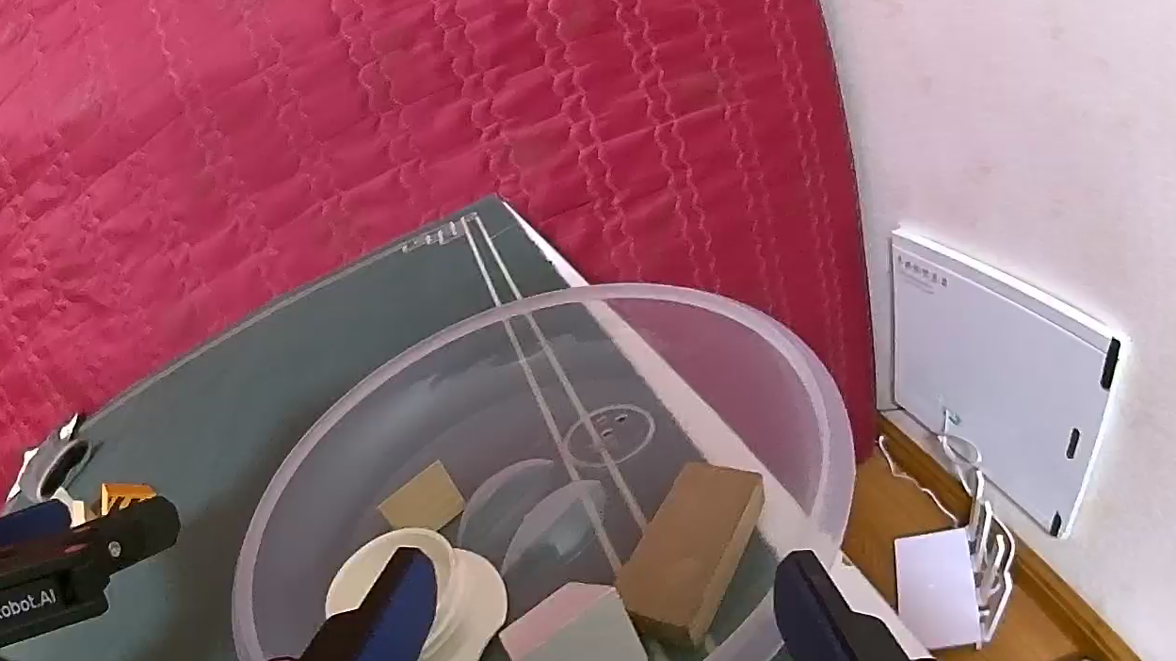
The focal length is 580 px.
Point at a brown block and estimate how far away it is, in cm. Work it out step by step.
Position in the image: (675, 578)
Edge pixels: (645, 528), (736, 568)
Size in the image = sqrt((736 - 645)^2 + (568 - 528)^2) = 99 px
Physical size ≈ 3.0 cm
Distance from the camera = focal length * physical size / size in the image = 580 * 3.0 / 99 = 17.6 cm
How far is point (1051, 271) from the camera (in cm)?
51.7
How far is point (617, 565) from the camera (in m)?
0.188
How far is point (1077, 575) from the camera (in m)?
0.600
